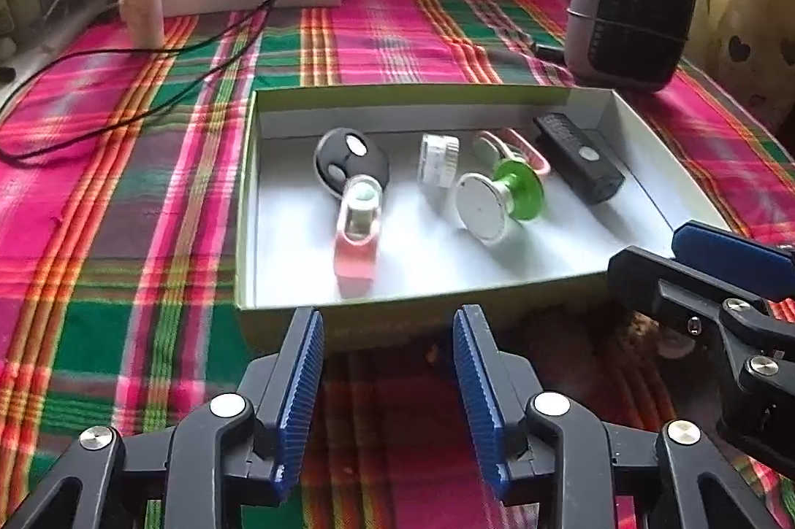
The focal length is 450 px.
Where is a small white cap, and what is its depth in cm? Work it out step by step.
Pixel: (436, 159)
Opposite edges: (436, 188), (441, 135)
Size in pixels = √((441 - 436)² + (188 - 135)²) = 53 px
Physical size ≈ 2.8 cm
Depth = focal length · physical size / size in pixels = 450 · 2.8 / 53 = 23.8 cm
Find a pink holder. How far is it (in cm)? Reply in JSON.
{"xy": [357, 240], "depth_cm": 19.0}
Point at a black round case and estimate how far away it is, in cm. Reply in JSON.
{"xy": [351, 159], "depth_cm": 22.4}
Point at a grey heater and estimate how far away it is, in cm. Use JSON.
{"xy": [632, 11], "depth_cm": 31.2}
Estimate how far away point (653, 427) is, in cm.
14.9
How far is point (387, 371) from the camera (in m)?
0.17
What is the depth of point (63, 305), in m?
0.17
